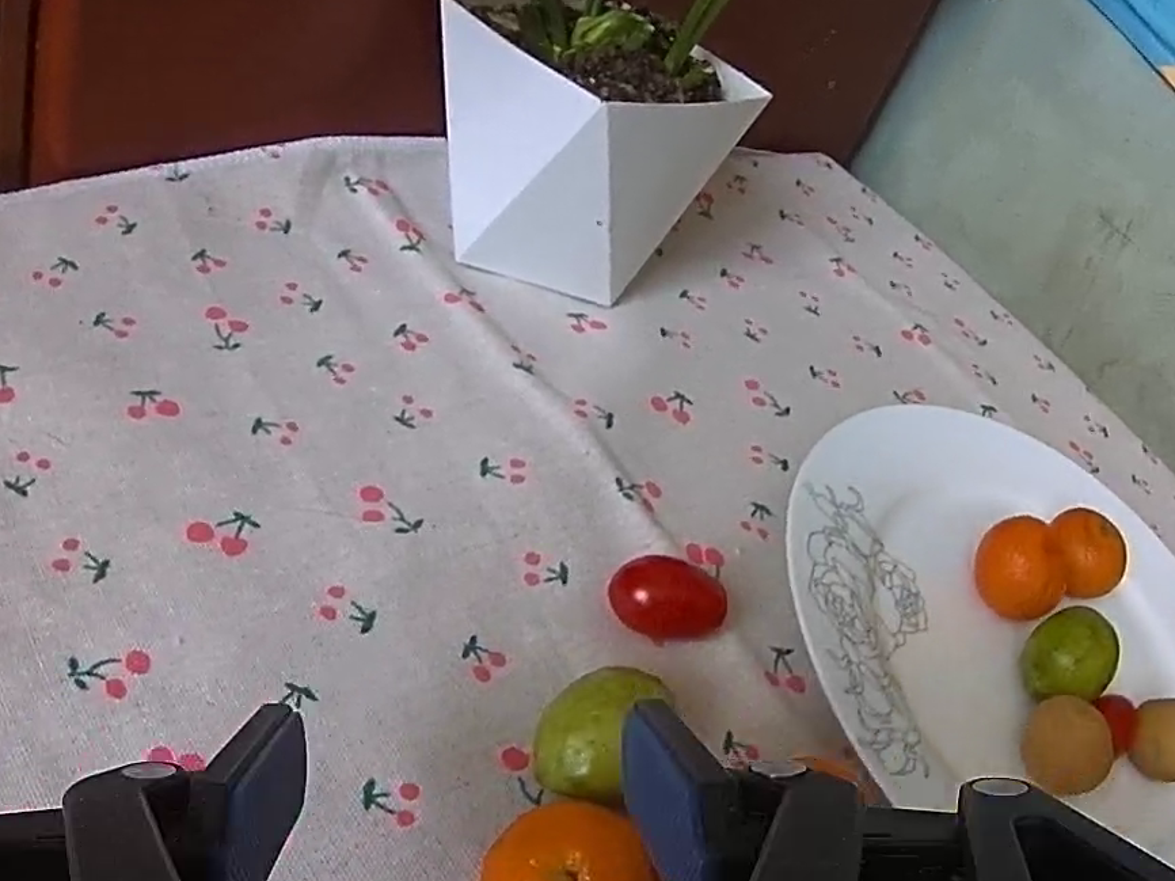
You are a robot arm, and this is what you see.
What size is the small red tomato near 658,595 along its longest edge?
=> Somewhere around 30 millimetres.
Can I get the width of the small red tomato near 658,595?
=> Maybe 20 millimetres.
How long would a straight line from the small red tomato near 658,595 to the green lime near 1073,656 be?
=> Just about 129 millimetres.
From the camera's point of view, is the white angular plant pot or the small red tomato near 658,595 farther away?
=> The white angular plant pot, I'd say.
